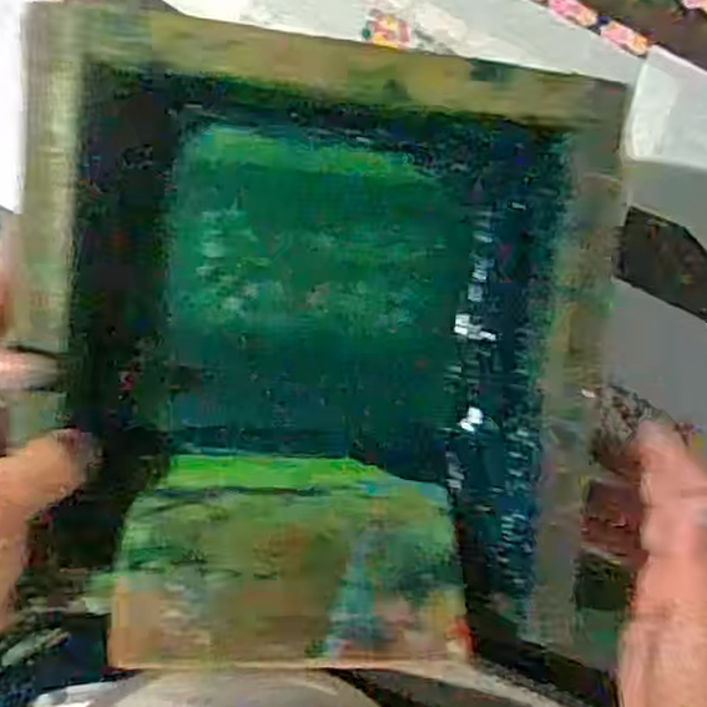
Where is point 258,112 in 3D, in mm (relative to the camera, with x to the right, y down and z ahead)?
(-42, -108, 397)

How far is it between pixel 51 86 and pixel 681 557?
339mm

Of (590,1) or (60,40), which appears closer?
(60,40)

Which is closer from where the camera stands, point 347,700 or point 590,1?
point 347,700

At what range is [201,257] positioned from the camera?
0.41 metres

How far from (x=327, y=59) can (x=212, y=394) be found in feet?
0.52

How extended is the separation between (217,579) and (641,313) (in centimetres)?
35.4

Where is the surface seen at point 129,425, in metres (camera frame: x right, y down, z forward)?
(-0.098, 0.032, 0.383)

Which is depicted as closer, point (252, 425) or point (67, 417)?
point (67, 417)

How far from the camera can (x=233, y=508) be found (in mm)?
380

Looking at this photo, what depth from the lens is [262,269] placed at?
1.360 ft

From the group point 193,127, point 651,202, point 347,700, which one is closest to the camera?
point 193,127

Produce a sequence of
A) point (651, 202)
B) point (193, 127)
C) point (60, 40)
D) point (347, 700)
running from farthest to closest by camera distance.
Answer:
point (651, 202) > point (347, 700) > point (193, 127) > point (60, 40)

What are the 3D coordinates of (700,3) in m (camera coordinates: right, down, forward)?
(0.237, -0.239, 0.608)

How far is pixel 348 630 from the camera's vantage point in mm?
361

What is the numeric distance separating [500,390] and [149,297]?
16.7cm

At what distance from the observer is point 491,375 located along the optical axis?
1.363 ft

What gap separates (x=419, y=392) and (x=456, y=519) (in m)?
0.06

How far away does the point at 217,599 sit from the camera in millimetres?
359

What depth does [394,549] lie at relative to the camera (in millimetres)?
385

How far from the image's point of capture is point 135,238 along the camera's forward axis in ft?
1.26

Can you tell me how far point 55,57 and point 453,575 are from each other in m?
0.27

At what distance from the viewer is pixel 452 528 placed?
1.297 ft
